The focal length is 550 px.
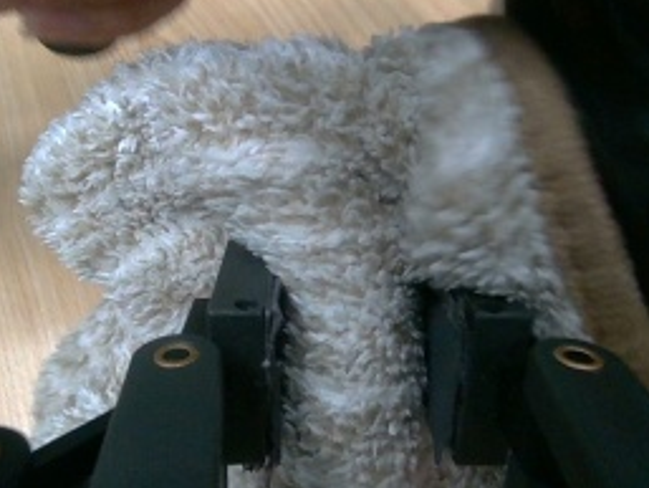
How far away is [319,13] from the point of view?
0.818 feet

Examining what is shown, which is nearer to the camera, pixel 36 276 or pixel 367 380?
pixel 367 380

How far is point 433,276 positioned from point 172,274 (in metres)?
0.04

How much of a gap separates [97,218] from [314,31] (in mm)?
174

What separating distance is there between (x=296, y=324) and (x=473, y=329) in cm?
2.8

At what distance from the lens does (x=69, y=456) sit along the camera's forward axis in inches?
2.43

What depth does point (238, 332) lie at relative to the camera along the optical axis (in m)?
0.07

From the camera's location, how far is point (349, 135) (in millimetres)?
89

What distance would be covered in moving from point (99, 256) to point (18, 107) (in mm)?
160

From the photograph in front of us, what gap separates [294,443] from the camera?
3.42 inches

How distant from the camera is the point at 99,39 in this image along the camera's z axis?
129 millimetres

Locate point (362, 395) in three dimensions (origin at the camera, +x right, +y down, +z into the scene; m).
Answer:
(0.006, 0.024, 0.086)

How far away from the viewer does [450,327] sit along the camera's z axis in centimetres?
8.3

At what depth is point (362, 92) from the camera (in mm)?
90

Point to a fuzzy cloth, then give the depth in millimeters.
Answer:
[311, 233], 88 millimeters

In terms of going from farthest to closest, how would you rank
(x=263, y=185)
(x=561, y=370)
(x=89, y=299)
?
1. (x=89, y=299)
2. (x=263, y=185)
3. (x=561, y=370)

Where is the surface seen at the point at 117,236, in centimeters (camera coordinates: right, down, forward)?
(-3.8, -0.1, 9.8)

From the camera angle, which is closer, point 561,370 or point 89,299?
point 561,370
